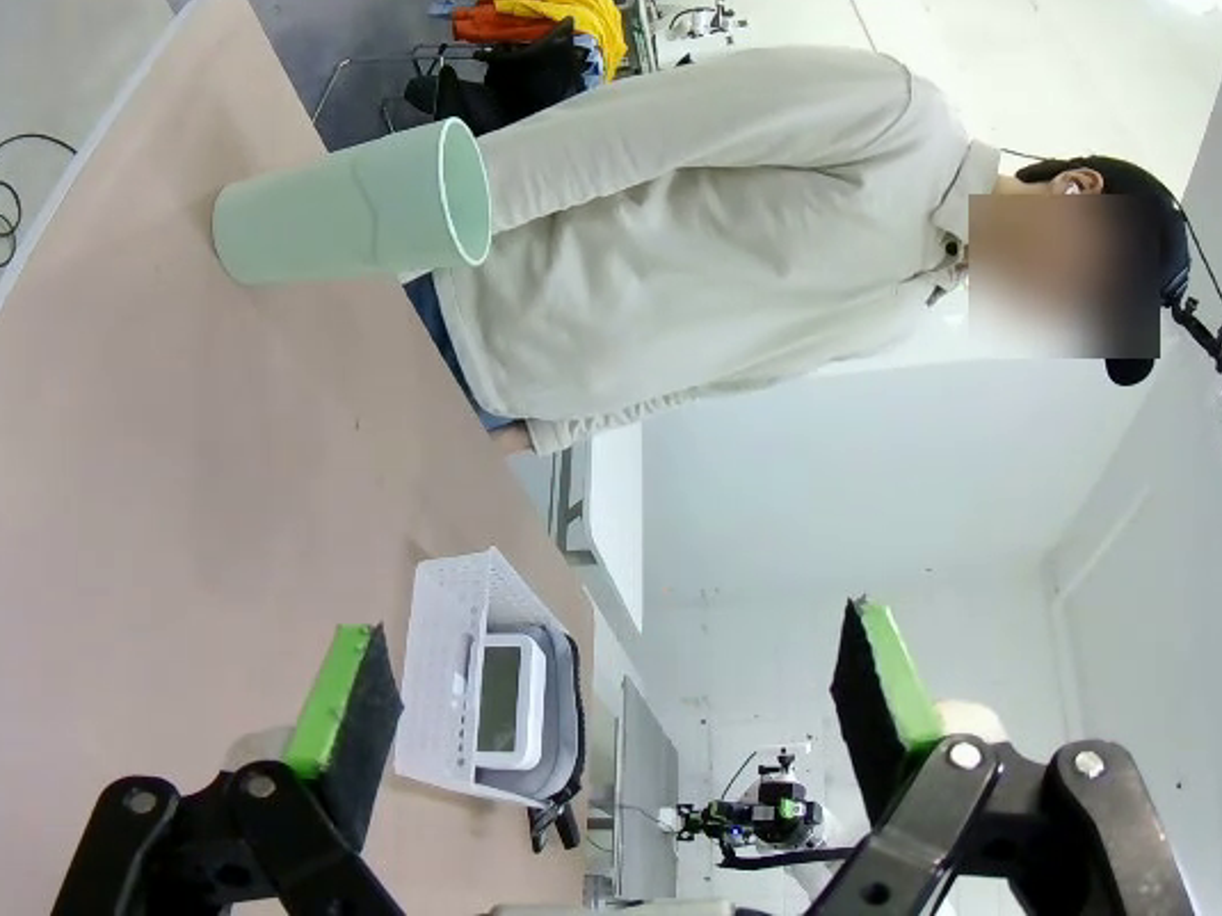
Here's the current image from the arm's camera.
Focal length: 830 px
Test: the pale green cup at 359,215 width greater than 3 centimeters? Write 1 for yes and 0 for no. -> 1
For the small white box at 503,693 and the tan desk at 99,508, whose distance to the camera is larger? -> The small white box is the farther one.
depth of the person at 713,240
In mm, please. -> Estimated at 868 millimeters.
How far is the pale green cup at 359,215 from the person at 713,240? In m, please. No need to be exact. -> Roughly 0.51 meters in a straight line.
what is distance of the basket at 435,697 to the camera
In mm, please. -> The basket at 435,697 sits about 655 millimeters away.
